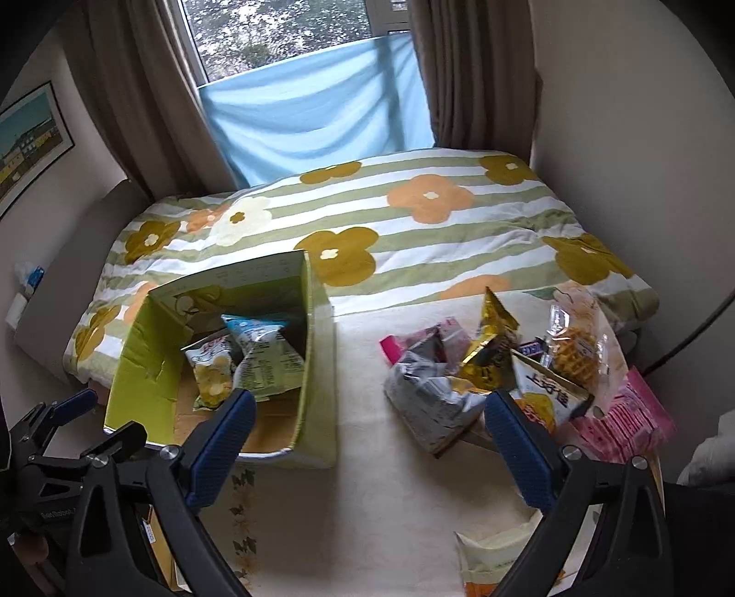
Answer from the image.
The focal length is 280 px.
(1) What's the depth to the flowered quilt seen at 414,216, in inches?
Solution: 32.7
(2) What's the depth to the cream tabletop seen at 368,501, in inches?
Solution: 10.7
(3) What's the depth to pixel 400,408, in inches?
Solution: 10.6
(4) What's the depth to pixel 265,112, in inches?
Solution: 42.0
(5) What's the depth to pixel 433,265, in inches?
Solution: 27.9
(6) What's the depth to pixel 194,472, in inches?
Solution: 2.4
